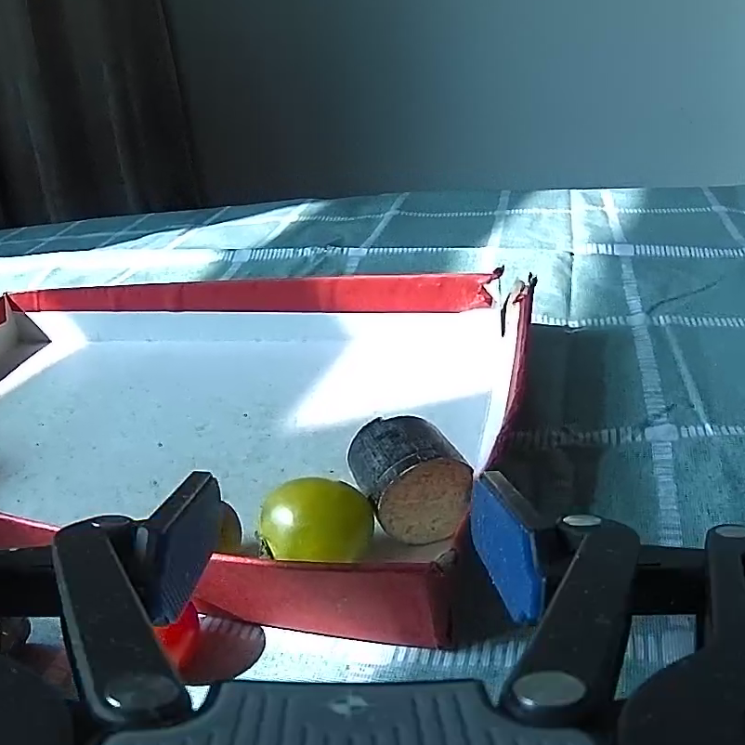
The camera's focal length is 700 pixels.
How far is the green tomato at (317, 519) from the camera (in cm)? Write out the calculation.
Real size ≈ 3.4 cm
Endpoints: (260, 516), (374, 522)
Apparent size = √((374 − 260)² + (522 − 516)²) = 114 px
Depth = focal length × real size ÷ apparent size = 700 × 3.4 ÷ 114 = 20.9 cm
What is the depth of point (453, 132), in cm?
112.4
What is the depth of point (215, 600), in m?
0.192
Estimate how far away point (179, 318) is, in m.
0.383
